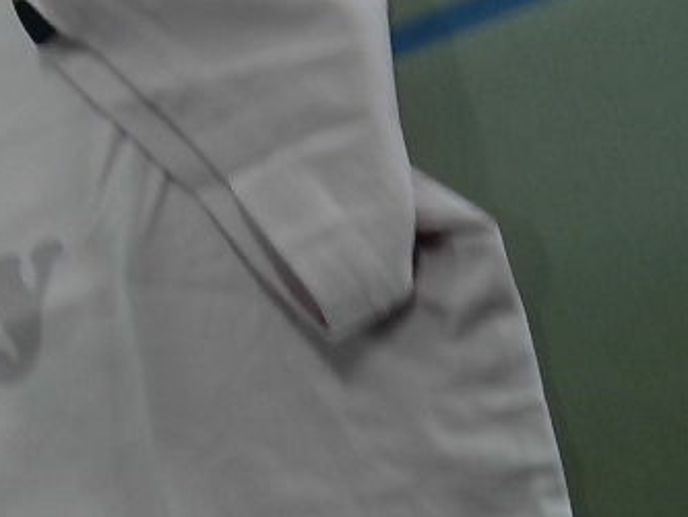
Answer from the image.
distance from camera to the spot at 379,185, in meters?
0.272 meters

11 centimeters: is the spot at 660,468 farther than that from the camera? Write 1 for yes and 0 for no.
1

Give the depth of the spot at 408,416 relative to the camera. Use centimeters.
27.5 centimeters

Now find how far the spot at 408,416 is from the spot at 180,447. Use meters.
0.071 meters

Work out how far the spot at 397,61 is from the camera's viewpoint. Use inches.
11.6 inches

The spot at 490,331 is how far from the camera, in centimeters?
27.2 centimeters

